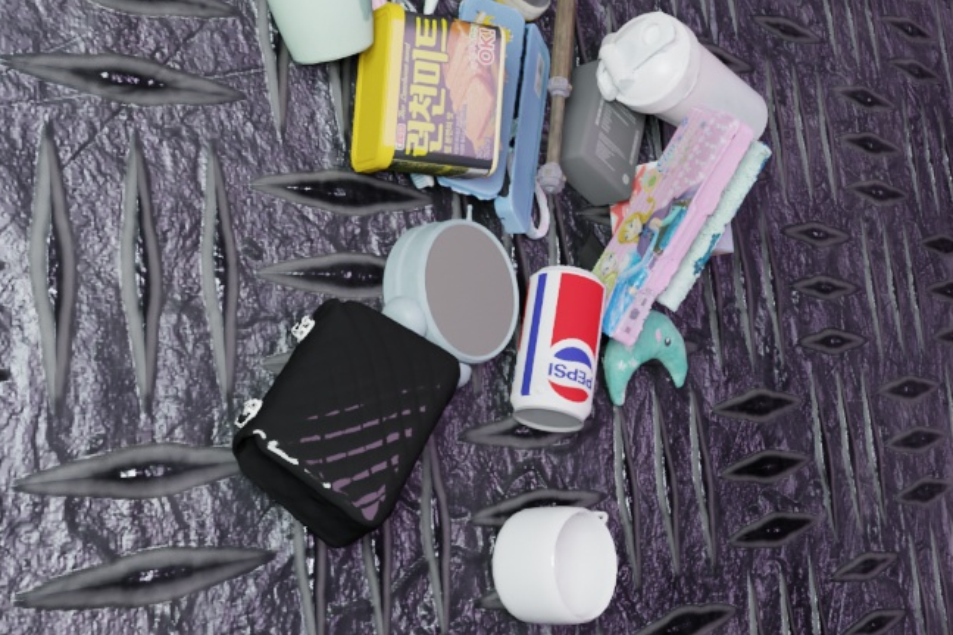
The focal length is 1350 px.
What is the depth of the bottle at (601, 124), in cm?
133.6
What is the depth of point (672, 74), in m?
1.278
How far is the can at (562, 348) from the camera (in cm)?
118.4
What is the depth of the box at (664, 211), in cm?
125.3
